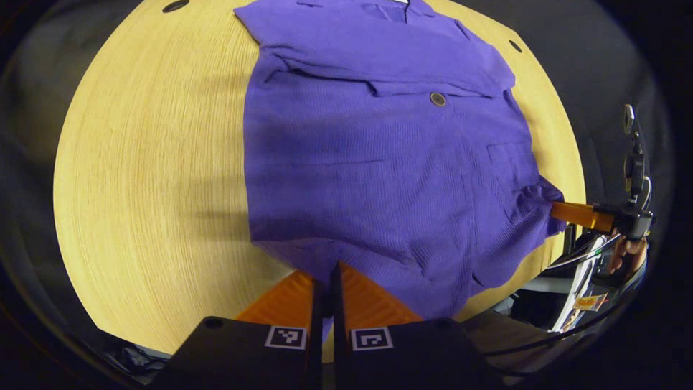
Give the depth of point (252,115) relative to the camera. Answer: ~197 millimeters
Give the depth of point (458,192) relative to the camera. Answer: ~241 millimeters
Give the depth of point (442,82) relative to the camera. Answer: ~255 millimeters
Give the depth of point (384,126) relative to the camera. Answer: ~226 millimeters
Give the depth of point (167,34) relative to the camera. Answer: ~177 millimeters
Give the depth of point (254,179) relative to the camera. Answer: ~194 millimeters
